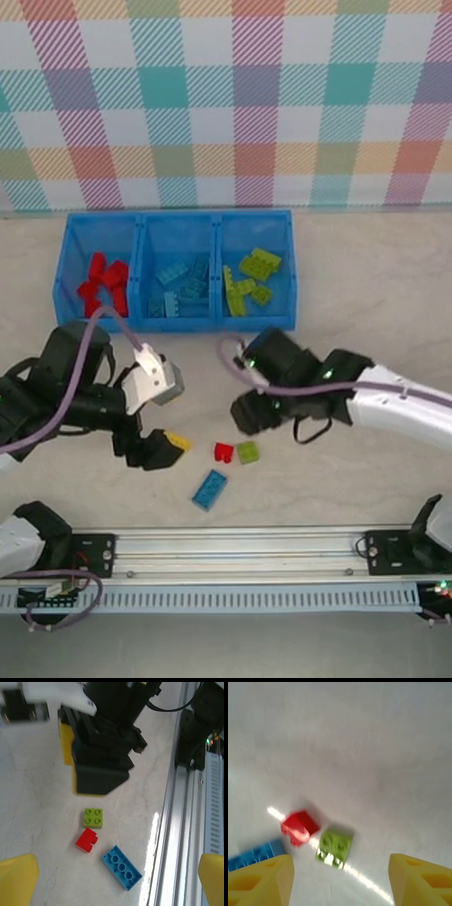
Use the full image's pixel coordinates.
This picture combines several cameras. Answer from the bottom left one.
To be level with the green brick at pixel 93,818, the gripper must still advance 19.7cm.
The TCP must translate sideways to align with the green brick at pixel 93,818, by 4.0cm to the left.
